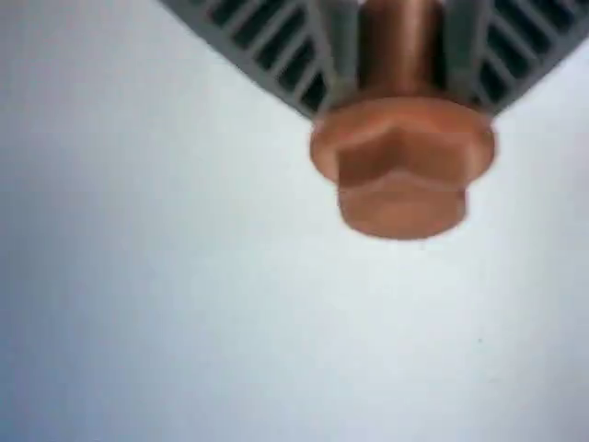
What's the z-distance of pixel [118, 346] from the camera? (in mm) Tell me briefly. Answer: Seen from the camera, pixel [118, 346] lies at a depth of 215 millimeters.
Which one is more distant from the lens: pixel [137, 250] or pixel [133, 357]? Tell me briefly. Answer: Looking at pixel [137, 250] and pixel [133, 357], the one further back is pixel [133, 357].
How far off is pixel [132, 269] from whoever took this picture? (in mm) Tell me briefly. Answer: Measured from the camera, pixel [132, 269] is 195 millimeters away.
Give the depth of pixel [102, 215] relative to the camera. (in mm) Tell me briefly. Answer: From the viewpoint of this photo, pixel [102, 215] is 182 millimeters away.
What's the camera depth reading for pixel [587, 193]? (in mm) Tell me briefly. Answer: Pixel [587, 193] lies at roughly 183 millimeters from the camera.
